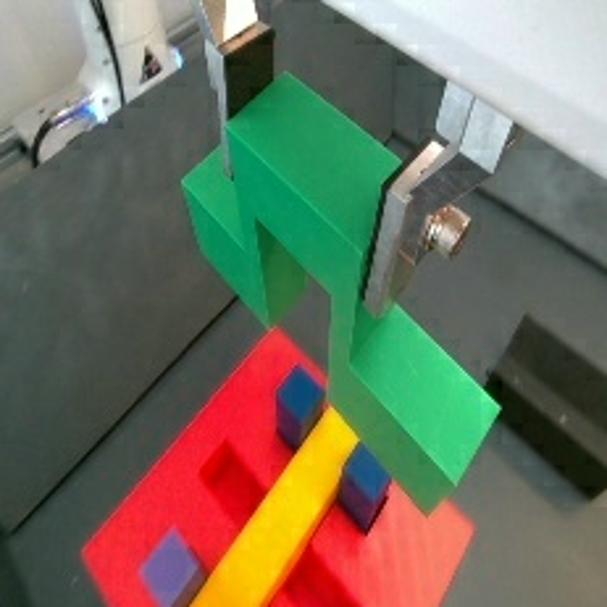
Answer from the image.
Q: What's the depth to the spot at pixel <584, 45>?
A: approximately 2 in
Q: Hey, which is nearer the camera, the spot at pixel <348, 248> or the spot at pixel <250, 206>?
A: the spot at pixel <348, 248>
Q: Tell me the distance from the viewpoint to the spot at pixel <526, 193>.
A: approximately 23 in
Q: Does the spot at pixel <363, 145> sit beyond the 2 in mark from the camera? (Y/N)
A: Y
